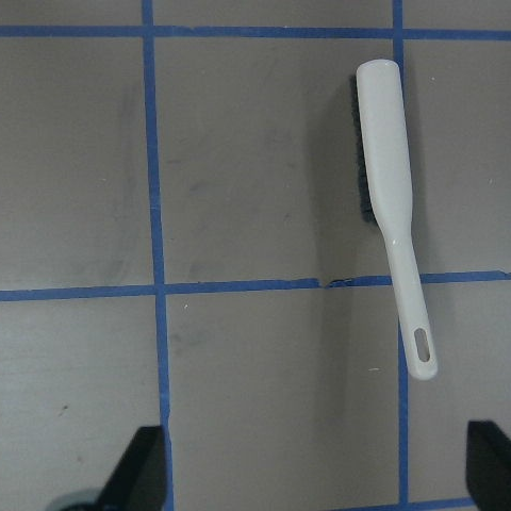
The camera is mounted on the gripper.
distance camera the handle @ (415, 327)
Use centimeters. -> 41.5 cm.
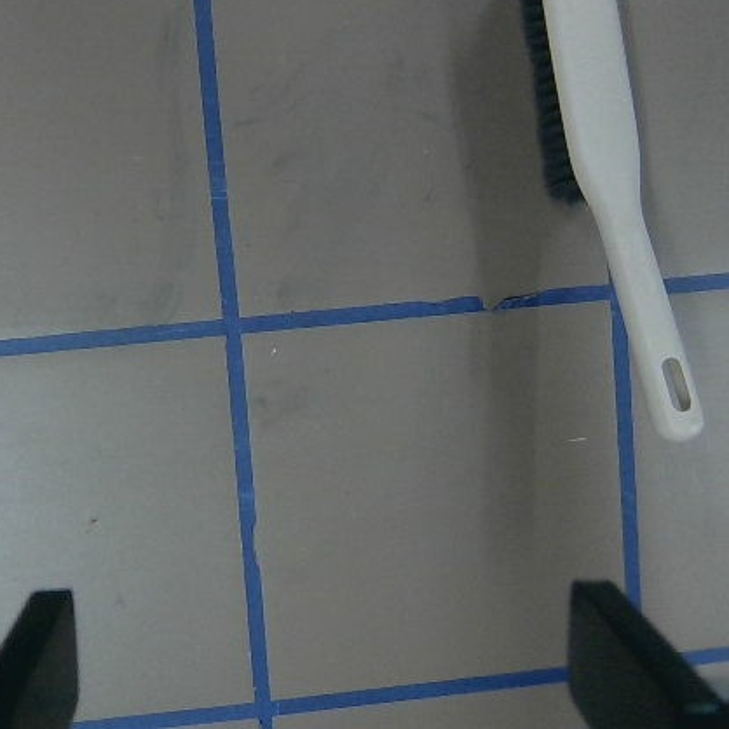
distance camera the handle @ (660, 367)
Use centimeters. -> 41.8 cm.
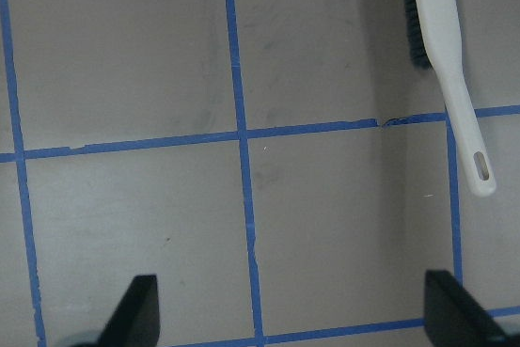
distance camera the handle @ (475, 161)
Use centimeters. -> 42.3 cm.
